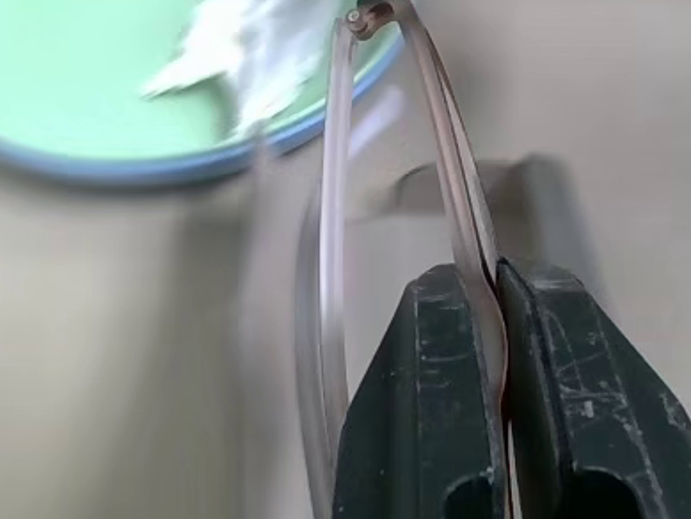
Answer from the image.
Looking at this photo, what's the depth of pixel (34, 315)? Roughly 9 inches.
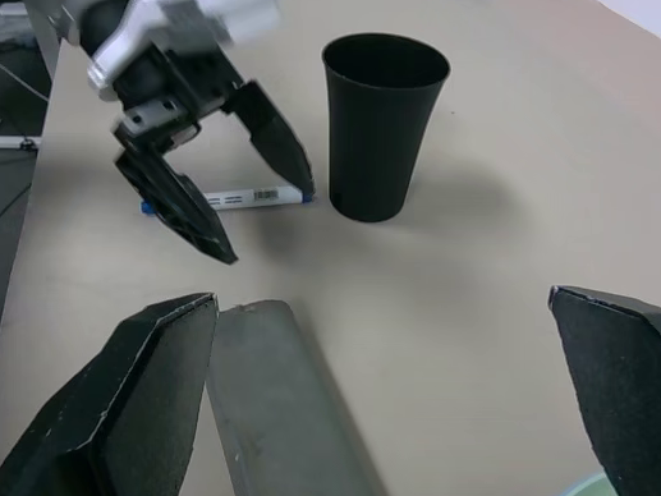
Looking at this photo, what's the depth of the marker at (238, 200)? Roughly 15 inches.
